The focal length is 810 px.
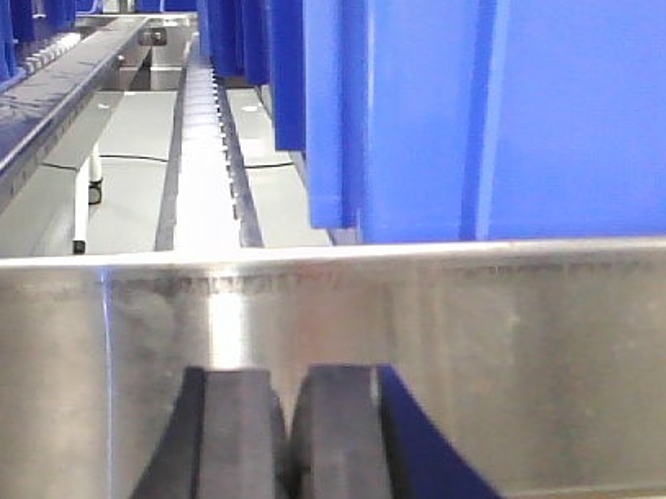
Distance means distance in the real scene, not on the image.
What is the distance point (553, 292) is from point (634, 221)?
28mm

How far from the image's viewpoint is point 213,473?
3.43 inches

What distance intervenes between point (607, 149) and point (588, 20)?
0.035 metres

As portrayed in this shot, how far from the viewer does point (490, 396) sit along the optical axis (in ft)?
0.713

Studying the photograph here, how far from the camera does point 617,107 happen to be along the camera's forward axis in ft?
0.707

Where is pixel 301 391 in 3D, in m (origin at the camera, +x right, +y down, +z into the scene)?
(-0.004, 0.018, 0.104)

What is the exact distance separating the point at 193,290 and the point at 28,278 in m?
0.040

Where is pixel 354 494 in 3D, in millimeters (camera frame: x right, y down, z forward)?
(2, 26, 88)

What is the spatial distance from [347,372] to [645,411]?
0.143 m

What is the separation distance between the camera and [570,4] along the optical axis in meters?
0.203

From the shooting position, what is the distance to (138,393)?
19.8 cm

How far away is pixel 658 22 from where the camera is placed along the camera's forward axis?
0.210 metres

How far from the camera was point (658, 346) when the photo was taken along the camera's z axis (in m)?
0.226

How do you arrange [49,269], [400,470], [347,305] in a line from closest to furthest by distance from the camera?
[400,470], [49,269], [347,305]

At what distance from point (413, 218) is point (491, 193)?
0.070 feet

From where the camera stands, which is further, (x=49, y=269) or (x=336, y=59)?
(x=336, y=59)

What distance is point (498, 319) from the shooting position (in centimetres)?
22.3

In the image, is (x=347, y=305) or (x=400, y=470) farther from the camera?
(x=347, y=305)

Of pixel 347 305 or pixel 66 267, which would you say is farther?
pixel 347 305

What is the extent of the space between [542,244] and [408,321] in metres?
0.041

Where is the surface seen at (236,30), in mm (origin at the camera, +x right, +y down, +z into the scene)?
(-74, -170, 614)

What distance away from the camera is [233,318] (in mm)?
206

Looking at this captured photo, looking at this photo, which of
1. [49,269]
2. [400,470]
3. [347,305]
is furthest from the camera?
[347,305]
